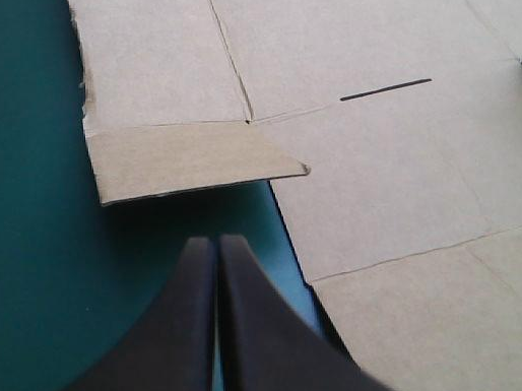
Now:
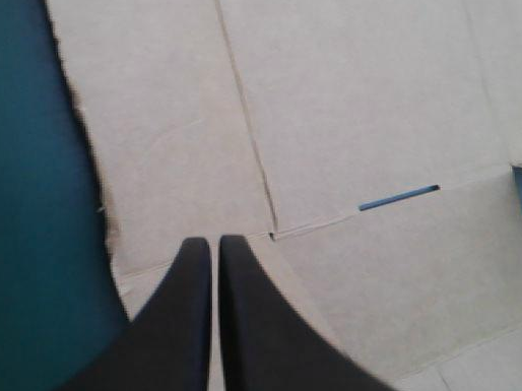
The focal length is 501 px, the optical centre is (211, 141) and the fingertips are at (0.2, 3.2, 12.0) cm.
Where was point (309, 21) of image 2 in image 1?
out of view
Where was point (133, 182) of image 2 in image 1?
[111, 68]
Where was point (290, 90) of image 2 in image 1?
[265, 21]
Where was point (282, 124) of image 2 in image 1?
[258, 43]
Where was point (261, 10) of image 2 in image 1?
out of view
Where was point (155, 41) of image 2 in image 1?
out of view
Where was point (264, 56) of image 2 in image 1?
[240, 2]
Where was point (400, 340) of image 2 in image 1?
[409, 216]
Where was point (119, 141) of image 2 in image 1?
[103, 41]
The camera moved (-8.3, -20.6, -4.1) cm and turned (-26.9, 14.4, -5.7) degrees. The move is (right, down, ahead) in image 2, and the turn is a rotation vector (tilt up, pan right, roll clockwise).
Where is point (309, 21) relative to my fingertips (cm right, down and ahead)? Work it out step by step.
In image 1: out of view, so can't triangulate
Depth ≈ 31.9 cm
Right of the camera = (x - centre x) × depth / focal length = (309 - 211) × 31.9 / 501 = 6.2 cm
Down from the camera = (y - centre y) × depth / focal length = (21 - 141) × 31.9 / 501 = -7.6 cm
From the fingertips = (right, down, depth) - fingertips = (6.2, -7.6, 31.9) - (0.2, 3.2, 12.0) = (6.0, -10.8, 19.9) cm
Would the fingertips close on that exact spot? no
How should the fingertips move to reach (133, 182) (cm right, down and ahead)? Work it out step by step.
In image 1: (111, 68)
Lens distortion: small
Corrected for the turn = (111, 68) rotated by (26.9, -14.4, 5.7) degrees = (-49, -259)
Shift in y = -259 - 182 = -441 px
Pixels from centre = -259 - 141 = -400 px
Depth = (focal length × move down - pixels from centre × move ahead) / shift = (501 × (-20.6) - (-400) × (-4.1)) / (-441) = (-10320.6 - 1640) / (-441) = -11960.6 / (-441) = 27.1 cm
Right of the camera = (x - centre x) × depth / focal length = (133 - 211) × 27.1 / 501 = -4.2 cm
Down from the camera = (y - centre y) × depth / focal length = (182 - 141) × 27.1 / 501 = 2.2 cm
From the fingertips = (right, down, depth) - fingertips = (-4.2, 2.2, 27.1) - (0.2, 3.2, 12.0) = (-4.4, -1.0, 15.1) cm
Would the fingertips close on that exact spot? no
